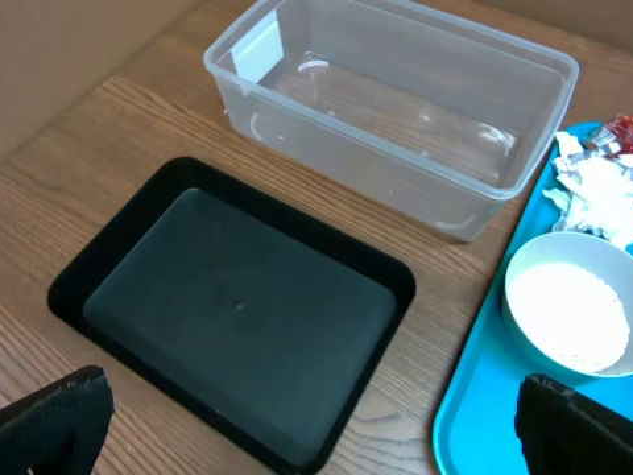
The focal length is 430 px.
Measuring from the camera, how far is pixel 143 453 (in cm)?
33.2

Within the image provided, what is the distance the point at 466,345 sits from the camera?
1.198ft

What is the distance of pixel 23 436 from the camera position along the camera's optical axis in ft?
0.221

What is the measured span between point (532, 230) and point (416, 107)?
194 mm

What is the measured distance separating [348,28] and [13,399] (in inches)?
19.63

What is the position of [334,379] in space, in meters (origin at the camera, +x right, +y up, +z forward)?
(0.015, -0.118, 0.355)

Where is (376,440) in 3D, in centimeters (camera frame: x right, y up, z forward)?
(4.7, -15.8, 33.3)

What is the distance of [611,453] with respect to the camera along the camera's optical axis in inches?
2.62

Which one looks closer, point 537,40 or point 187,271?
point 187,271

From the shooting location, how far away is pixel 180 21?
59.7cm

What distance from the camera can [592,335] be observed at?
0.348 metres

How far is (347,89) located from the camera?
521 millimetres

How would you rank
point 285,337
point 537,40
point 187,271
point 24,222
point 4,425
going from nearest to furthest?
point 4,425 < point 285,337 < point 187,271 < point 24,222 < point 537,40

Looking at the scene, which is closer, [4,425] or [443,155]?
[4,425]

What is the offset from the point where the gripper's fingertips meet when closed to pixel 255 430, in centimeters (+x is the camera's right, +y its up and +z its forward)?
(-4.8, -11.9, 24.3)

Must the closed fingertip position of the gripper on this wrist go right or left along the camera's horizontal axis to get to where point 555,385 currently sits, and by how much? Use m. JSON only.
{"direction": "right", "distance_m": 0.048}

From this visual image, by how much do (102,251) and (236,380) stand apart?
172 millimetres

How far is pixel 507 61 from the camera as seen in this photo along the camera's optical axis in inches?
16.51

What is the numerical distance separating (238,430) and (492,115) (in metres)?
0.409

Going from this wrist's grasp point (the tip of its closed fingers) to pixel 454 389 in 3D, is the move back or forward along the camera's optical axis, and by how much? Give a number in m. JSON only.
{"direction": "forward", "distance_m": 0.245}

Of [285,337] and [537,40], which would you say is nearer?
[285,337]

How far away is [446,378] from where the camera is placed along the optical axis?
0.354 metres

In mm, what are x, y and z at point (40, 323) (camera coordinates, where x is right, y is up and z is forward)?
(-253, -79, 388)

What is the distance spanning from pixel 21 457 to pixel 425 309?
1.142ft

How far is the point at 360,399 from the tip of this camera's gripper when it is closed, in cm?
27.4

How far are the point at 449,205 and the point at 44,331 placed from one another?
1.252 ft

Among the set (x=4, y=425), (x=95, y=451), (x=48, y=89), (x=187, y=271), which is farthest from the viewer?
(x=48, y=89)
